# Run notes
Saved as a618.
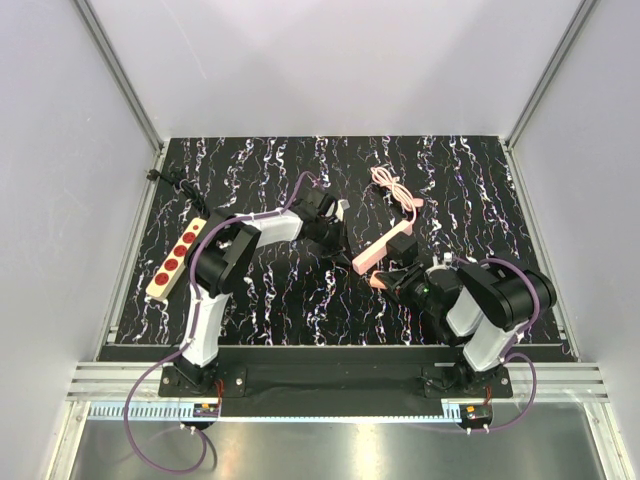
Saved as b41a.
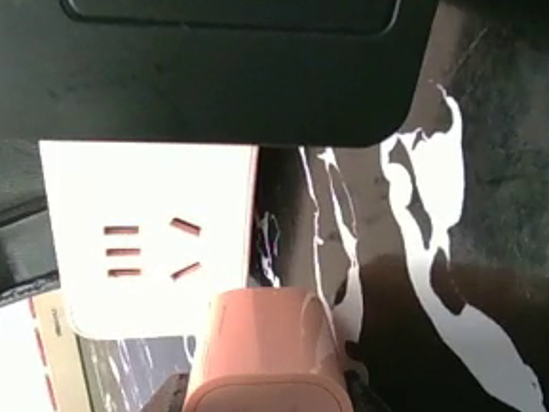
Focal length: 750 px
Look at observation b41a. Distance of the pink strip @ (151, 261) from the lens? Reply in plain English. The depth is 18.0 centimeters.
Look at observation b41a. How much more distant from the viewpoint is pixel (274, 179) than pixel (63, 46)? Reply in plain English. Pixel (274, 179) sits 9.5 centimeters further back.
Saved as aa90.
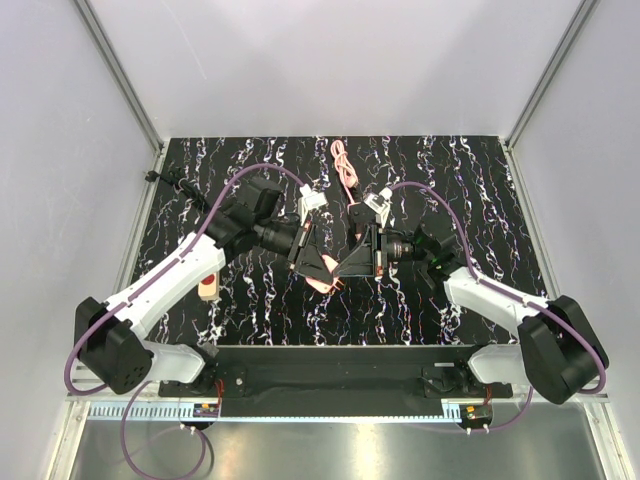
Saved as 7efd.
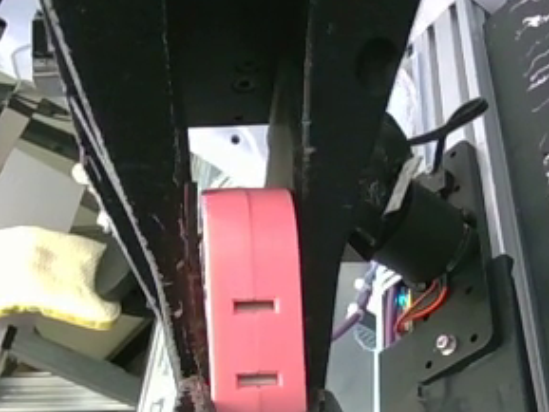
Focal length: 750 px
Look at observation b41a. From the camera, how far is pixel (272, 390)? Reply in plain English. I'd estimate 11.4 centimeters.
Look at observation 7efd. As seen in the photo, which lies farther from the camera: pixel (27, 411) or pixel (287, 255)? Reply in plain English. That's pixel (27, 411).
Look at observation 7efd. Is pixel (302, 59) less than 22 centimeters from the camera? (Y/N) Y
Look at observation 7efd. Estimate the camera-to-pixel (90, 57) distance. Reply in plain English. Depth: 12.4 centimeters.
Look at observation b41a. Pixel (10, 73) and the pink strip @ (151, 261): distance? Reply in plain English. Close to 10.6 centimeters.
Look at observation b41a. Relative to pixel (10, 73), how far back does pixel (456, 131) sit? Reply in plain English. Around 2.9 centimeters, I think.
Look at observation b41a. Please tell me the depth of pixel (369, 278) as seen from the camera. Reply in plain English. I'd estimate 13.7 centimeters.
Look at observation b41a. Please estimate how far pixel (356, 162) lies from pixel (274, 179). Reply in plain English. It comes to 3.9 centimeters.
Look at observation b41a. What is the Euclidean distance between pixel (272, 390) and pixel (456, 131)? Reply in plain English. 4.7 centimeters or so.
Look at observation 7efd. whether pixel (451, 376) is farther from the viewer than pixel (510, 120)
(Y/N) N
